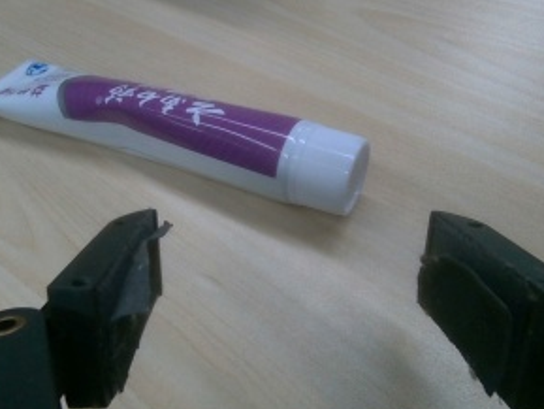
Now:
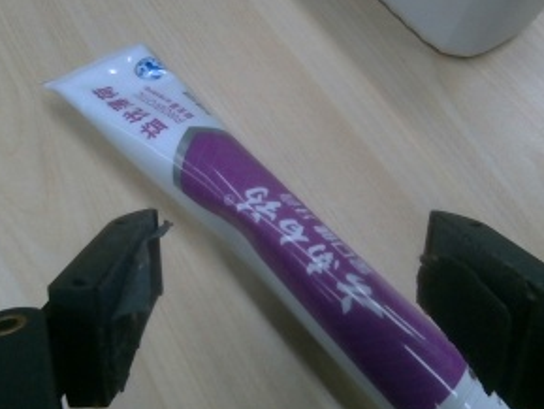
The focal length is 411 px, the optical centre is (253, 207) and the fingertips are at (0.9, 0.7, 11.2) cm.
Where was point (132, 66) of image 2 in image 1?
[23, 72]
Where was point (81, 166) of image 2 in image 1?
[6, 153]
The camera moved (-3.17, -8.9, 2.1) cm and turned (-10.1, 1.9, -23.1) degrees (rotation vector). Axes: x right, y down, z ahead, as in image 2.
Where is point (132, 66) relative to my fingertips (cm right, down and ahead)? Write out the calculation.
Match in image 1: (23, 72)
Lens distortion: small
With the camera's turn undone = (23, 72) rotated by (10.1, -1.9, 23.1) degrees = (77, -111)
Disparity in y = -111 - 66 = -177 px
Pixels from centre = -111 - 207 = -318 px
Depth = (focal length * move down - pixels from centre * move ahead) / disparity = (411 * (-8.9) - (-318) * 2.1) / (-177) = (-3657.9 - (-667.8)) / (-177) = -2990.1 / (-177) = 16.9 cm
Right of the camera = (x - centre x) * depth / focal length = (132 - 253) * 16.9 / 411 = -5.0 cm
Down from the camera = (y - centre y) * depth / focal length = (66 - 207) * 16.9 / 411 = -5.8 cm
From the fingertips = (right, down, depth) - fingertips = (-5.0, -5.8, 16.9) - (0.9, 0.7, 11.2) = (-5.9, -6.5, 5.7) cm
Between the fingers? no
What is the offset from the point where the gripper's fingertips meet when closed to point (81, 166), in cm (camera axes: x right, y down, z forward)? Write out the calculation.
Match in image 1: (6, 153)
Lens distortion: small
With the camera's turn undone = (6, 153) rotated by (10.1, -1.9, 23.1) degrees = (31, -29)
Disparity in y = -29 - 166 = -195 px
Pixels from centre = -29 - 207 = -236 px
Depth = (focal length * move down - pixels from centre * move ahead) / disparity = (411 * (-8.9) - (-236) * 2.1) / (-195) = (-3657.9 - (-495.6)) / (-195) = -3162.3 / (-195) = 16.2 cm
Right of the camera = (x - centre x) * depth / focal length = (81 - 253) * 16.2 / 411 = -6.8 cm
Down from the camera = (y - centre y) * depth / focal length = (166 - 207) * 16.2 / 411 = -1.6 cm
From the fingertips = (right, down, depth) - fingertips = (-6.8, -1.6, 16.2) - (0.9, 0.7, 11.2) = (-7.7, -2.3, 5.0) cm
Between the fingers? no
